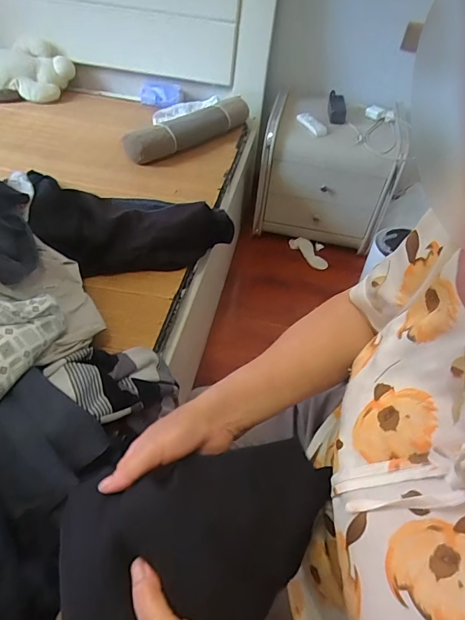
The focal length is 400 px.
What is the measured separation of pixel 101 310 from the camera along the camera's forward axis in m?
0.833

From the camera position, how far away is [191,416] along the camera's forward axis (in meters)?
0.373

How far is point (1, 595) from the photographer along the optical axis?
44.4cm

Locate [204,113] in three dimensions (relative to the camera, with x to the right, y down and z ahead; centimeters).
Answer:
(-9.3, -66.3, 136.1)

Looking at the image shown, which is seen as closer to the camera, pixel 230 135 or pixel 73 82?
pixel 230 135

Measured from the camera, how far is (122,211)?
1018 millimetres

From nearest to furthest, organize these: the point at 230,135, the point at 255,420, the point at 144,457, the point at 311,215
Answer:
the point at 144,457
the point at 255,420
the point at 230,135
the point at 311,215

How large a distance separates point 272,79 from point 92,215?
99.5cm

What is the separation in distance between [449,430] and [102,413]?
49.6cm

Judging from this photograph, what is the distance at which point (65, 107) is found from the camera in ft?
4.908

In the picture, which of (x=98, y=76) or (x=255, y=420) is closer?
(x=255, y=420)

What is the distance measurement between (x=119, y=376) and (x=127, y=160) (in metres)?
0.818

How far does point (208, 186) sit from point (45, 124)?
62.2cm

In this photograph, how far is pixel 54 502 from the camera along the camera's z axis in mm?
552

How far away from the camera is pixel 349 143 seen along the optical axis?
1434 mm

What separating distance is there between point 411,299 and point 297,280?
1.229 meters

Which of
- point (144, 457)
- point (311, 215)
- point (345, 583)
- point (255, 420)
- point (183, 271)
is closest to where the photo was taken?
point (345, 583)

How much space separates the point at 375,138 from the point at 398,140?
7.6cm

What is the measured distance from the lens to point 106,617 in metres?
0.285

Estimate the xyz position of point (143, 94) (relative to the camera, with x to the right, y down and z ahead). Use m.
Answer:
(-0.347, -0.847, 1.586)

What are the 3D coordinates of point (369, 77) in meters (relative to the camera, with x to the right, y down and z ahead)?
(0.509, -0.865, 1.504)

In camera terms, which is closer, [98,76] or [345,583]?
[345,583]

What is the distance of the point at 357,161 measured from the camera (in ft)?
4.703
